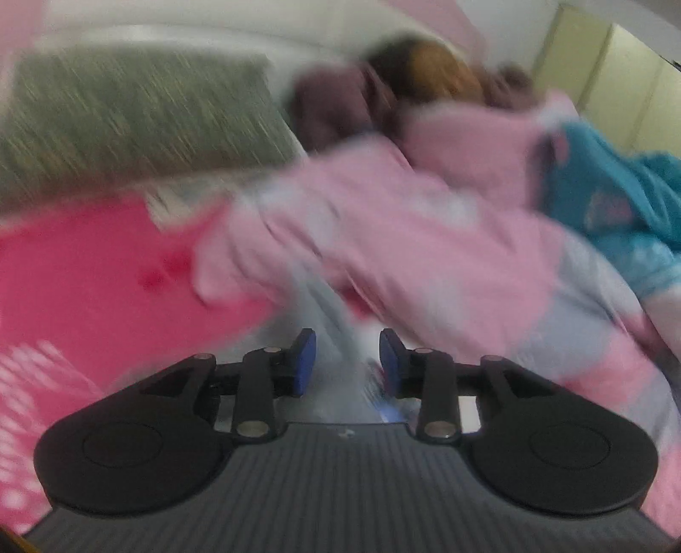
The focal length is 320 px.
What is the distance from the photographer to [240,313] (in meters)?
0.323

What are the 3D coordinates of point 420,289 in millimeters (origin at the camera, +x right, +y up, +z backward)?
(86, -30, -362)

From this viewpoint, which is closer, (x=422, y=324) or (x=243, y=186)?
(x=422, y=324)

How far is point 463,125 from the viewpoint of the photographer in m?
0.540

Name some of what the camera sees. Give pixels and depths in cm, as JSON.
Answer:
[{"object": "pink garment", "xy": [383, 221], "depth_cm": 37.8}, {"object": "teal garment", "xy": [605, 192], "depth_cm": 39.3}]

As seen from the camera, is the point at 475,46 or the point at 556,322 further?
the point at 475,46

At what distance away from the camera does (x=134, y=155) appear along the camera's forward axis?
334mm

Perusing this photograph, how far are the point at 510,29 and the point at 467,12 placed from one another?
1.355 feet

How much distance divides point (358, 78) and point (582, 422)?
68.5 cm

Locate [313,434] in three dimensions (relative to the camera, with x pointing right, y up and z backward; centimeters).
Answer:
(-0.7, -3.4, -5.7)

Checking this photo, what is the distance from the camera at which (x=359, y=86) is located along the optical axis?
580 millimetres

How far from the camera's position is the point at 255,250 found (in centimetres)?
35.8

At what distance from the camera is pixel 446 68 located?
0.586 meters

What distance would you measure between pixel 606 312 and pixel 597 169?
232 millimetres

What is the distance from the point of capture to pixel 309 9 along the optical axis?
0.581 metres

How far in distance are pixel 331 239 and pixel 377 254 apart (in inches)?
2.20

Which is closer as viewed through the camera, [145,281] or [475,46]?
[145,281]

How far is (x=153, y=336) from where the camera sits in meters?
0.261
